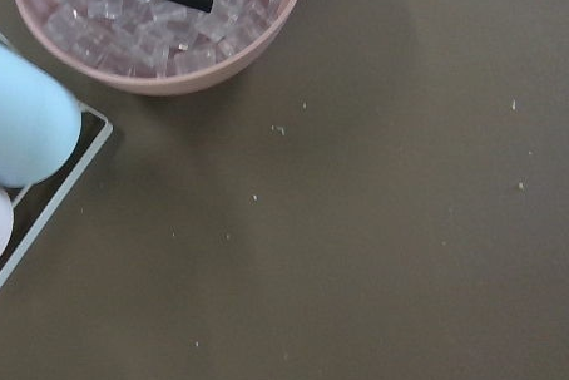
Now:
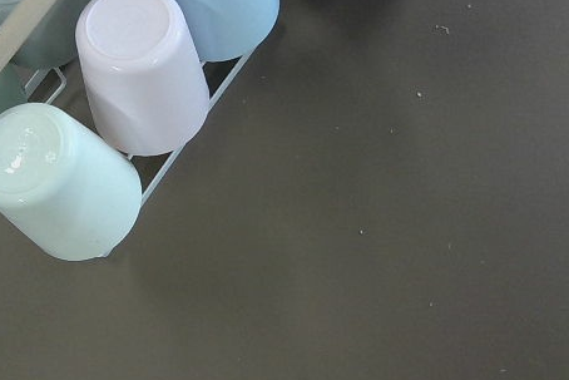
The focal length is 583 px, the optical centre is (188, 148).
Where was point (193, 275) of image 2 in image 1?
out of view
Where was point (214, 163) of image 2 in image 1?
[52, 278]
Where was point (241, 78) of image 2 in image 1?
[80, 187]
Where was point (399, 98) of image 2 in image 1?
[234, 203]
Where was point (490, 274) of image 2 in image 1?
out of view
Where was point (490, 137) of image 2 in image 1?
[325, 241]
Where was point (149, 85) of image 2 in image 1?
out of view
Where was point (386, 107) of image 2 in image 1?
[222, 213]
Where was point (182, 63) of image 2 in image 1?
out of view
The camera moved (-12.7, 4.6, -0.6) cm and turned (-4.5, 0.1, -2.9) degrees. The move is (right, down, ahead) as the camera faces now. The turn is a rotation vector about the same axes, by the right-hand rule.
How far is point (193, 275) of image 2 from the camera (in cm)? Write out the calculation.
In image 1: out of view, so can't triangulate
Estimated depth ≈ 43.0 cm
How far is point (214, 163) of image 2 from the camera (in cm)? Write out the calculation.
In image 1: (52, 278)
Lens distortion: small
Corrected for the turn = (52, 278) rotated by (4.5, -0.1, 2.9) degrees = (48, 224)
Parallax in x = 48 - 214 = -166 px
Pixels from centre = 48 - 188 = -140 px
Depth = (focal length * move right - pixels from centre * move ahead) / parallax = (583 * (-12.7) - (-140) * (-0.6)) / (-166) = (-7404.1 - 84) / (-166) = -7488.1 / (-166) = 45.1 cm
